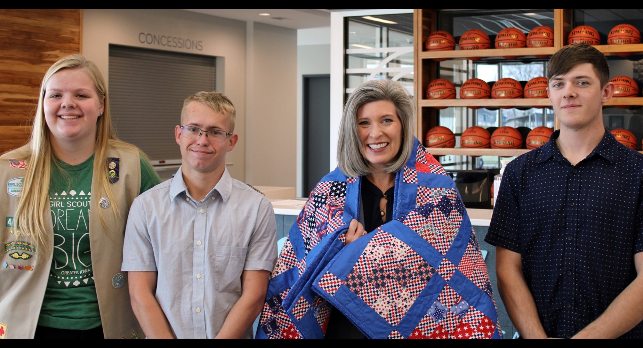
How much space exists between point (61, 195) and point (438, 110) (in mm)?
4416

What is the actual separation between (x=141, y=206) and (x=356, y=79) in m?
4.46

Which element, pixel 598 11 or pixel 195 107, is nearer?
pixel 195 107

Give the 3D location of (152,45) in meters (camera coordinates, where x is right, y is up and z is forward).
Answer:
(-2.28, 1.74, 7.97)

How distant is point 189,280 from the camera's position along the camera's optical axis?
1746mm

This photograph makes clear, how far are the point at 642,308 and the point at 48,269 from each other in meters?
1.74

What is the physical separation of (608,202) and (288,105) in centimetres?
843

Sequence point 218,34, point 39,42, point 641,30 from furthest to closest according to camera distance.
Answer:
1. point 218,34
2. point 39,42
3. point 641,30

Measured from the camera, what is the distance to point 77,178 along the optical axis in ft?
6.18

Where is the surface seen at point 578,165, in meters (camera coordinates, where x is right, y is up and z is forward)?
(0.77, 0.03, 1.78)

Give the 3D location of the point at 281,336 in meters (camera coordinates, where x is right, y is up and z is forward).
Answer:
(-0.12, -0.49, 1.77)

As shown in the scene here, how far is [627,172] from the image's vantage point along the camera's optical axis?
68.4 inches

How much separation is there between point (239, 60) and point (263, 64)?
17.1 inches

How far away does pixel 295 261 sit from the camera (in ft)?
5.97

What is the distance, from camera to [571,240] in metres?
1.74

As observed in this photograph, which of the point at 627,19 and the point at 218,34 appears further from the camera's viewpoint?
the point at 218,34

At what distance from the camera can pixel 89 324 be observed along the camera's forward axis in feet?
5.90

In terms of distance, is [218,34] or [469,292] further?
[218,34]

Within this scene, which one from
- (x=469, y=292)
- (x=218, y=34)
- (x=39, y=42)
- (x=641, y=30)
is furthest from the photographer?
(x=218, y=34)

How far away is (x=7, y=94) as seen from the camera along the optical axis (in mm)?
6406

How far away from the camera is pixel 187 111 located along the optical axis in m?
1.80

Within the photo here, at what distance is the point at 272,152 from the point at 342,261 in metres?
8.10

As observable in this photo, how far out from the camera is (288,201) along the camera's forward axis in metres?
4.17
